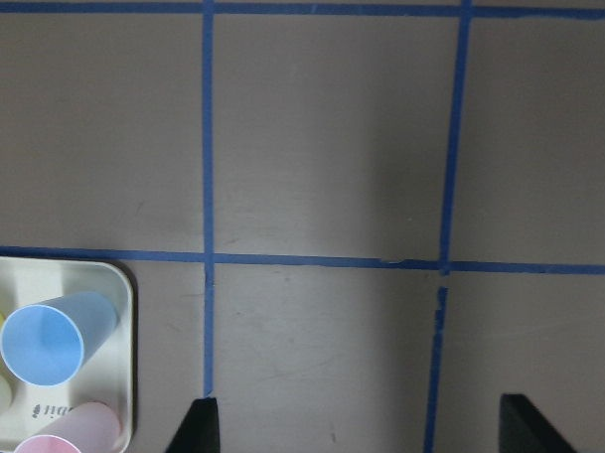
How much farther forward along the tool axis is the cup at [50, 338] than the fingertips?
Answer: Along the gripper's pointing direction, the cup at [50, 338] lies ahead of the fingertips by 0.292 metres.
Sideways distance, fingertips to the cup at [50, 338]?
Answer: I need to move sideways to line up with the cup at [50, 338], and the move is 0.286 metres to the left.
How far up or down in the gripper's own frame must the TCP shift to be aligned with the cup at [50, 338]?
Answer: The TCP, moving up or down in gripper coordinates to center on the cup at [50, 338], needs to go 0.075 metres down.
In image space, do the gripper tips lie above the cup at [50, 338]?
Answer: No.
